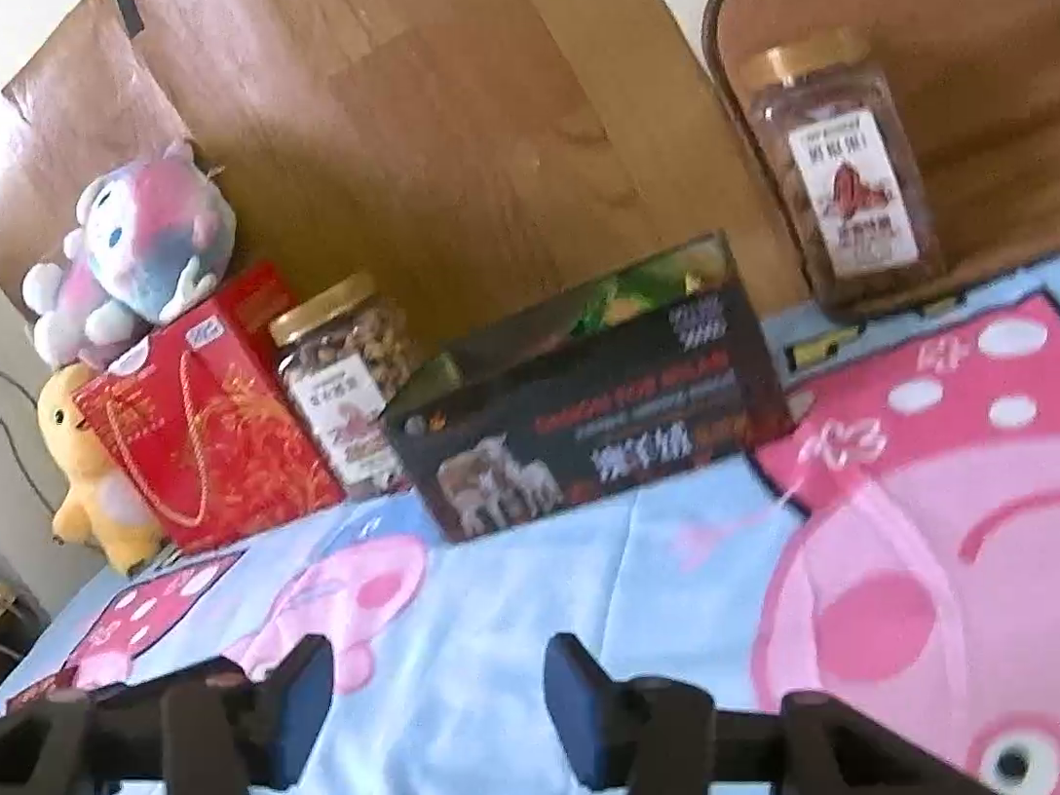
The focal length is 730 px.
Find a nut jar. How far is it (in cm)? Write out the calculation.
Position in the image: (347, 352)
Opposite edges: (305, 419), (420, 356)
Span in the image = √((420 − 305)² + (419 − 356)²) = 131 px
Physical span ≈ 9.6 cm
Distance = focal length × physical span / span in the image = 730 × 9.6 / 131 = 53.5 cm
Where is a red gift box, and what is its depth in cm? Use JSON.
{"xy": [190, 413], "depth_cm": 53.6}
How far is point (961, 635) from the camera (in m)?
0.170
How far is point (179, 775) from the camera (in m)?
0.069
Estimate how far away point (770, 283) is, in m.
0.494
